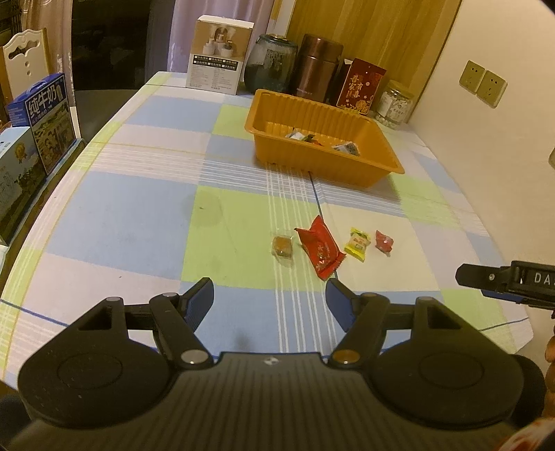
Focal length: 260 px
which farther pixel <177, 34> vs pixel <134, 54>	pixel <177, 34>
pixel <190, 221> depth value (inches)	11.9
real distance pixel <227, 305> to pixel <190, 221> (inches)	4.5
estimated depth of pixel <255, 284> (inches)	10.5
pixel <227, 305> vs pixel <378, 304> nearer	pixel <378, 304>
pixel <414, 68> z distance from camera (inches)	25.7
